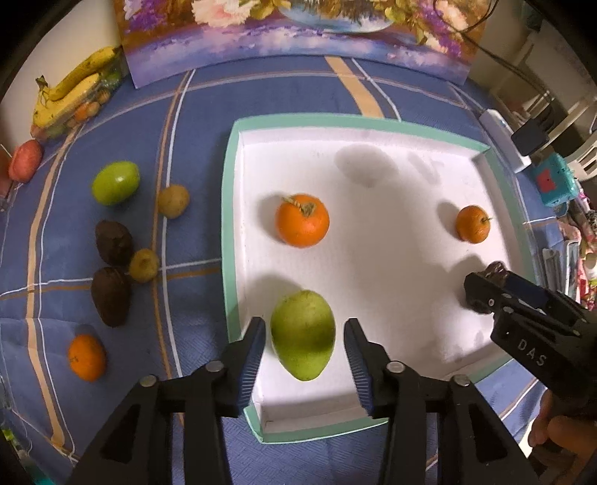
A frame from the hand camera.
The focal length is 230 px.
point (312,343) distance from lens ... 106 mm.
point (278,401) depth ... 135 mm.
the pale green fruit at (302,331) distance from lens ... 106 mm.
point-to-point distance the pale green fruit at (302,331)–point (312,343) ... 8 mm.
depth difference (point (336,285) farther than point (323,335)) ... 48 mm.
